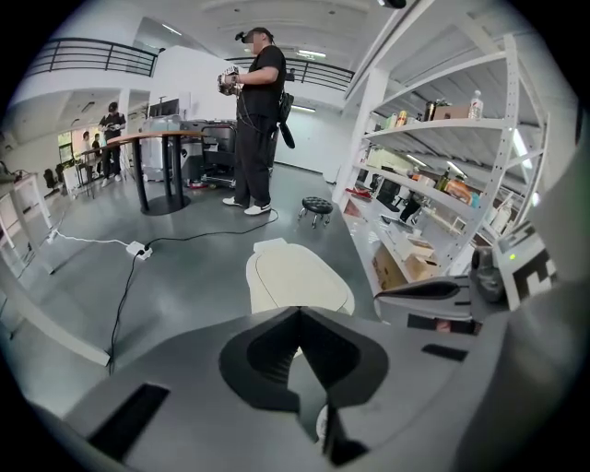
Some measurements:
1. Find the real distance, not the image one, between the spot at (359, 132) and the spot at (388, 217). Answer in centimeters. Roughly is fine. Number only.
143
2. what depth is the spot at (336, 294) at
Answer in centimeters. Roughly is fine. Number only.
32
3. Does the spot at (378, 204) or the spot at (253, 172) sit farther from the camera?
spot at (378, 204)
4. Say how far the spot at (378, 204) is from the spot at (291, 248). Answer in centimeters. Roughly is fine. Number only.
186
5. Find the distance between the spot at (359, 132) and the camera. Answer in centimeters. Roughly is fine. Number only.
172
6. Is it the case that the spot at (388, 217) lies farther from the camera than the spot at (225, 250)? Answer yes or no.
Yes
